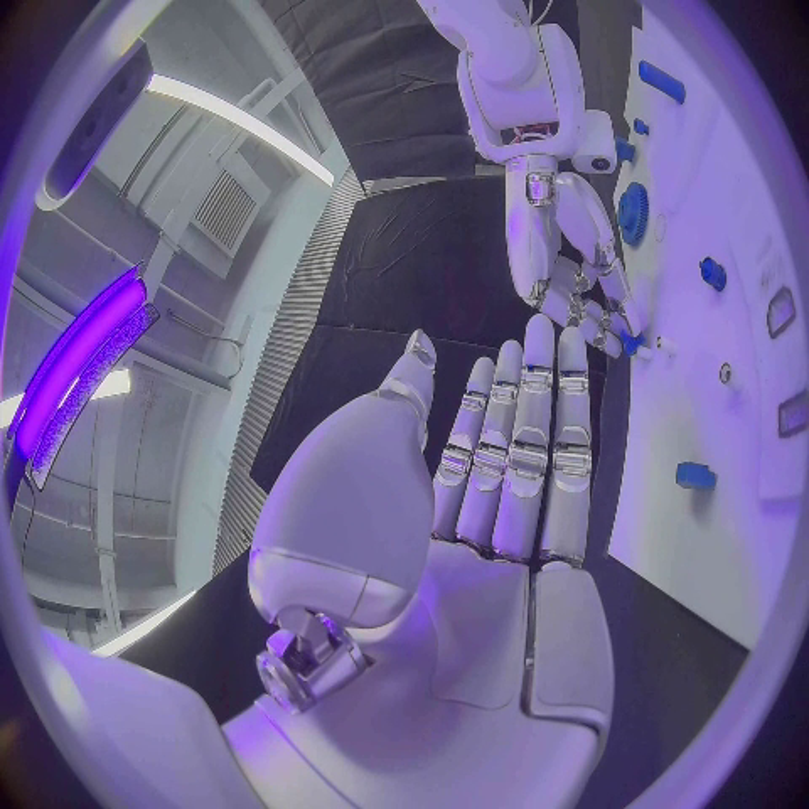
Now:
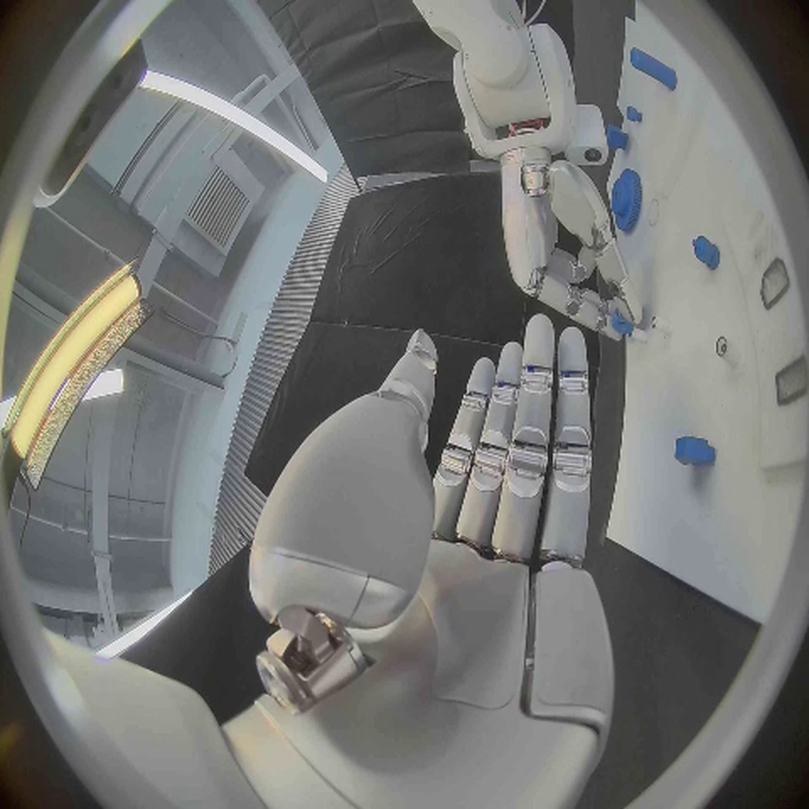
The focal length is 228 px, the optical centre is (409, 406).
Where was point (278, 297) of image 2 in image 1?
[285, 300]
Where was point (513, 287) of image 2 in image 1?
[514, 295]
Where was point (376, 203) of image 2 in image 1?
[382, 206]
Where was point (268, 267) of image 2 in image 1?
[275, 270]
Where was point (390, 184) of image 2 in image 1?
[395, 188]
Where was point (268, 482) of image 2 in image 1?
[272, 483]
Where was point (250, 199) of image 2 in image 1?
[257, 202]
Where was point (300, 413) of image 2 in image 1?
[305, 416]
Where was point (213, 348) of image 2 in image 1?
[219, 349]
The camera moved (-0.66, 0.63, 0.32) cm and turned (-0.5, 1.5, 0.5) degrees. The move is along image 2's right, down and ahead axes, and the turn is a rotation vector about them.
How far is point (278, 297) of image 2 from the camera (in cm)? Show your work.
In image 1: (285, 300)
Lens distortion: too large to triangulate
Depth ≈ 136.1 cm
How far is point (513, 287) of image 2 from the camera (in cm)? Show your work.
In image 1: (514, 295)
Lens distortion: too large to triangulate
Depth ≈ 72.2 cm
